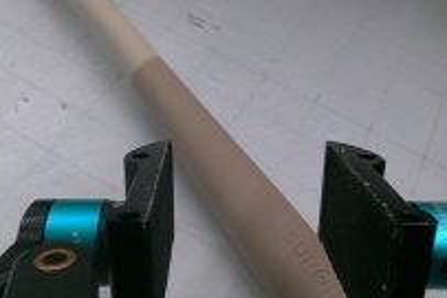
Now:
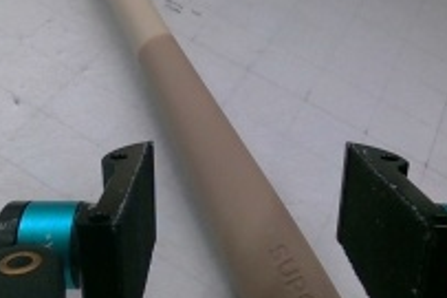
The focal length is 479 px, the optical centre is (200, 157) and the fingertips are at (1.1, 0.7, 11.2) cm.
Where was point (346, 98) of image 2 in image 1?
[352, 99]
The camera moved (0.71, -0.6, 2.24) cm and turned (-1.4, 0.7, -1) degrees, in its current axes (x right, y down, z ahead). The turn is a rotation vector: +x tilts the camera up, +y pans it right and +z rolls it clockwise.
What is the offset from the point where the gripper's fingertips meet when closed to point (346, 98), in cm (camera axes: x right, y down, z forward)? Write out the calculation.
In image 1: (352, 99)
Lens distortion: small
Corrected for the turn = (352, 99) rotated by (1.4, -0.7, 1) degrees = (347, 90)
Disparity in y = 90 − 98 = -8 px, too small to triangulate
Depth ≈ 18.1 cm
Right of the camera = (x − centre x) × depth / focal length = (346 − 200) × 18.1 / 479 = 5.5 cm
Down from the camera = (y − centre y) × depth / focal length = (98 − 157) × 18.1 / 479 = -2.2 cm
Offset = (right, down, depth) − fingertips = (5.5, -2.2, 18.1) − (1.1, 0.7, 11.2) = (4.4, -2.9, 6.9) cm
Would the fingertips close on that exact spot? no
